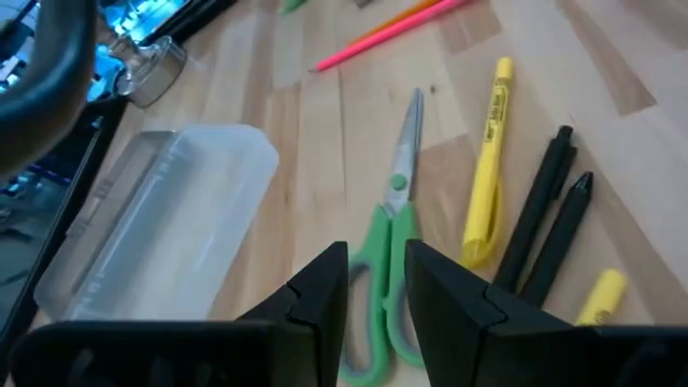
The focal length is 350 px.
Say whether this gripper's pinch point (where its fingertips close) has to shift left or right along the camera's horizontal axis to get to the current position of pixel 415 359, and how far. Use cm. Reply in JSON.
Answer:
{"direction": "right", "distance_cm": 2.3}

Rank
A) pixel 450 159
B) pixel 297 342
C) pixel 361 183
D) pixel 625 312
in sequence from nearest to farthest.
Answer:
1. pixel 297 342
2. pixel 625 312
3. pixel 450 159
4. pixel 361 183

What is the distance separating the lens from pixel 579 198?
162mm

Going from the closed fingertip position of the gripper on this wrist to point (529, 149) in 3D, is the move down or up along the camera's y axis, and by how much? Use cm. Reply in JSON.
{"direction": "up", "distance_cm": 4.5}

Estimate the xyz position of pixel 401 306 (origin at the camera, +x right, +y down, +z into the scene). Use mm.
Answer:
(29, 58, 185)

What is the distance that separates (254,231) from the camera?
28.1 centimetres

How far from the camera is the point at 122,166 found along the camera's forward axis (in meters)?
0.432

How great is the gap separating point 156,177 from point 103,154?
32.0cm

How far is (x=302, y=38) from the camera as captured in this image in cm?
39.1

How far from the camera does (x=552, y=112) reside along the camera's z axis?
196 mm

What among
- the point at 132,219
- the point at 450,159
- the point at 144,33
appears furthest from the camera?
the point at 144,33

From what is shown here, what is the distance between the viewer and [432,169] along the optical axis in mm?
220

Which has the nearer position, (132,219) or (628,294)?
(628,294)

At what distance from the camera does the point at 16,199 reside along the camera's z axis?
285.2 cm

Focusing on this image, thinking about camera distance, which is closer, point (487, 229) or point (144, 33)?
point (487, 229)

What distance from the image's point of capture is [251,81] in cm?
41.0

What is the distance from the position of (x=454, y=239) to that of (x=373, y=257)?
0.152 ft

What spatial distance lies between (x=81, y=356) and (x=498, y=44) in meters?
0.272

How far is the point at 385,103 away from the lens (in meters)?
0.270

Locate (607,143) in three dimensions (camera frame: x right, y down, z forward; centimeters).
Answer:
(13.2, -2.7, 17.3)

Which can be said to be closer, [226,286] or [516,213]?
[516,213]

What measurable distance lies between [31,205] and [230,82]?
3.532 m

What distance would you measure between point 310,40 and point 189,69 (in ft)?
0.865

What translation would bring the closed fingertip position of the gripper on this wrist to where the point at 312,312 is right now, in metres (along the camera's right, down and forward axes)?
(-0.016, 0.002, -0.047)

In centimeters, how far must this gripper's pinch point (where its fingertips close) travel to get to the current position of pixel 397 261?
8.8

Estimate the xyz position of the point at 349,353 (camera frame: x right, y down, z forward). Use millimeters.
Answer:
(2, 86, 191)

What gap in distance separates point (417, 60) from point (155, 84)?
1.490 feet
